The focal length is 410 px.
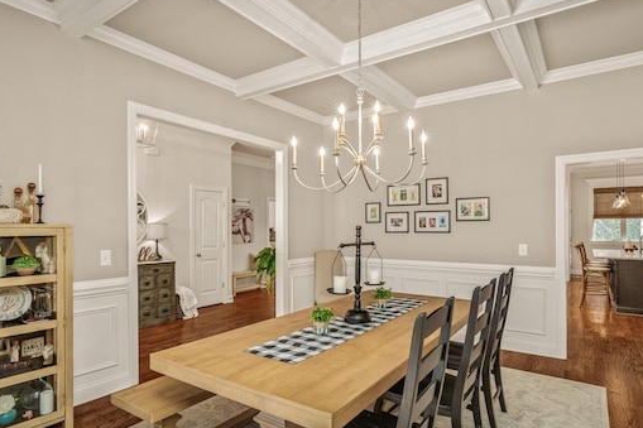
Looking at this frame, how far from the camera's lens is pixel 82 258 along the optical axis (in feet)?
9.68

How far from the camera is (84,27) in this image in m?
2.78

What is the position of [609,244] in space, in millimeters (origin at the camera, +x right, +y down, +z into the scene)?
(7061, 757, 10086)

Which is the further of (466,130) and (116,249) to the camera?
(466,130)

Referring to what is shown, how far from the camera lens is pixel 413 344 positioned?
1.30 meters

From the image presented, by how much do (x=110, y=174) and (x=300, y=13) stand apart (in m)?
1.84

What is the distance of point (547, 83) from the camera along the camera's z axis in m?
4.09

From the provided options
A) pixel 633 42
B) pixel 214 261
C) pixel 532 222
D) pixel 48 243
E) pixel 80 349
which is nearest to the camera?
pixel 48 243

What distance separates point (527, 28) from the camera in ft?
10.1

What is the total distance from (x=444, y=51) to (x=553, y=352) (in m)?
3.02

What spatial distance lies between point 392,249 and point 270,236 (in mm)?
4169

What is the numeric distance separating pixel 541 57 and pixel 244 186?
579 centimetres

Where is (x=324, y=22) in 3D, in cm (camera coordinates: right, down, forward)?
(2, -138, 303)

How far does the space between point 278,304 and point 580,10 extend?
3.86 meters

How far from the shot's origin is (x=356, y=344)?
2016 mm

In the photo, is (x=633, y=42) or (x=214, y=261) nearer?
(x=633, y=42)

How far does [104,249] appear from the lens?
10.1 feet

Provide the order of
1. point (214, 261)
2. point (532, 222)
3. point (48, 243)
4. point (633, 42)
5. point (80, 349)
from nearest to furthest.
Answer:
point (48, 243) < point (80, 349) < point (633, 42) < point (532, 222) < point (214, 261)

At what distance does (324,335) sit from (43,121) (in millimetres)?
2367

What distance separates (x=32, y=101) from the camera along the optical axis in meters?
2.74

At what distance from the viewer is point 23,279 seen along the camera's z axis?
2.32m

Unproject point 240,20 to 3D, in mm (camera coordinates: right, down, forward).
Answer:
(-581, -1381, 2997)
